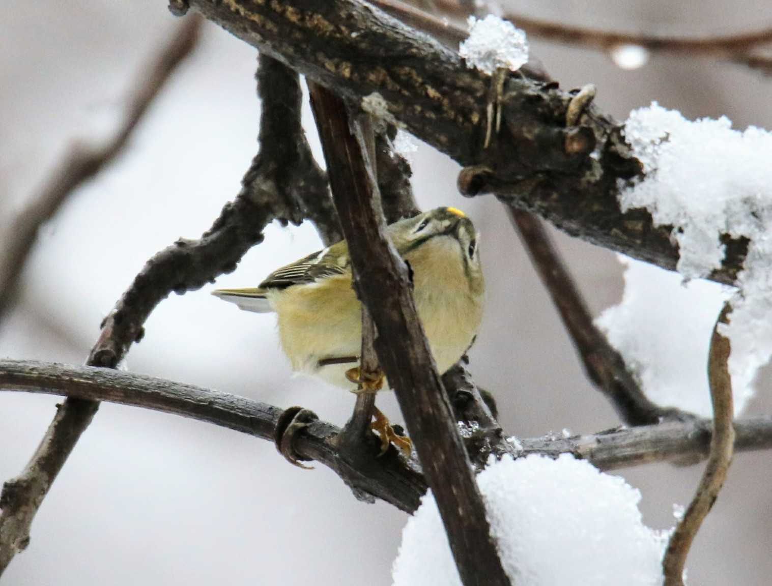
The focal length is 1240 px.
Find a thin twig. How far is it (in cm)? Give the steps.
Location: (369, 326)
Edge pixels: (360, 116), (362, 440)
Size in the image = √((362 - 360)² + (440 - 116)²) = 324 px
True size ≈ 7.4 cm
Depth = focal length · true size / size in the image = 1240 · 7.4 / 324 = 28.3 cm
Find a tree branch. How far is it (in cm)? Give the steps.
Location: (585, 328)
Edge pixels: (511, 208), (645, 424)
Size in the image = √((645 - 511)² + (424 - 208)²) = 254 px
True size ≈ 8.6 cm
Depth = focal length · true size / size in the image = 1240 · 8.6 / 254 = 42.0 cm
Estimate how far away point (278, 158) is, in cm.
38.1
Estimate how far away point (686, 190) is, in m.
0.27
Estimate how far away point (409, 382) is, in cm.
25.8
